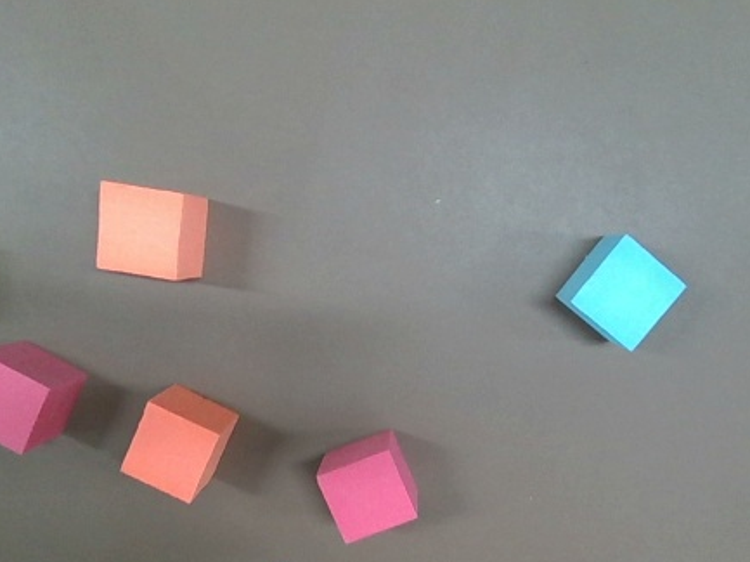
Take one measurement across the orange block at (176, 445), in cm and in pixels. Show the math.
True size ≈ 8.0 cm
Edges: (157, 488), (200, 395)
Size in pixels = √((200 − 157)² + (488 − 395)²) = 102 px
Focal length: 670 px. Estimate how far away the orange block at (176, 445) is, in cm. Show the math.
Depth = focal length × true size / size in pixels = 670 × 8.0 / 102 = 52.5 cm
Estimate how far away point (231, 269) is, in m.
0.534
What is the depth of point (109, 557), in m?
0.587
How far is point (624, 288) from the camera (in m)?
0.473
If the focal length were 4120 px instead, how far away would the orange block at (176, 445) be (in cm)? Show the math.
Depth = focal length × true size / size in pixels = 4120 × 8.0 / 102 = 323.1 cm
